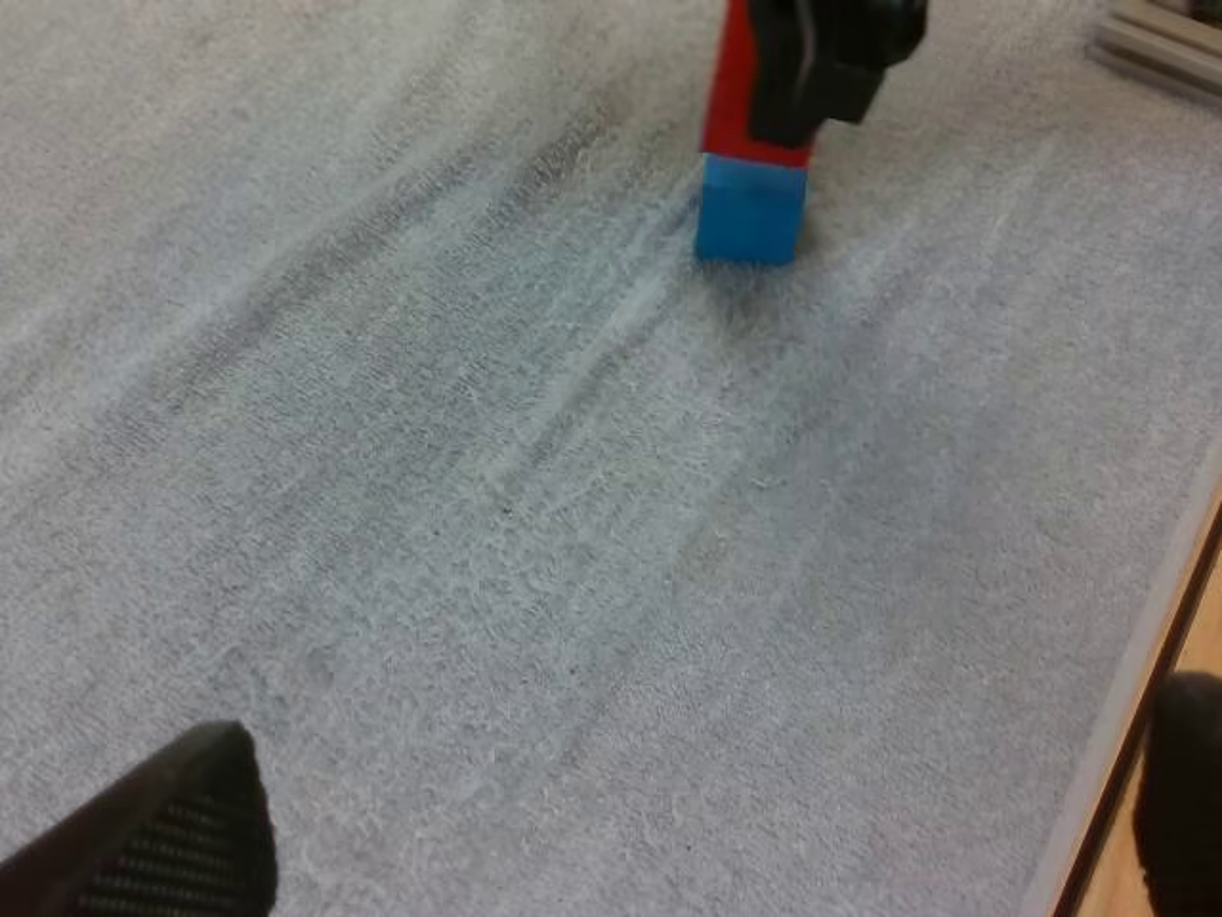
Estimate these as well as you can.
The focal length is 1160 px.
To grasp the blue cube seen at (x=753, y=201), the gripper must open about 3.7 centimeters.
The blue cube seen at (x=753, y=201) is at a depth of 43.5 centimeters.
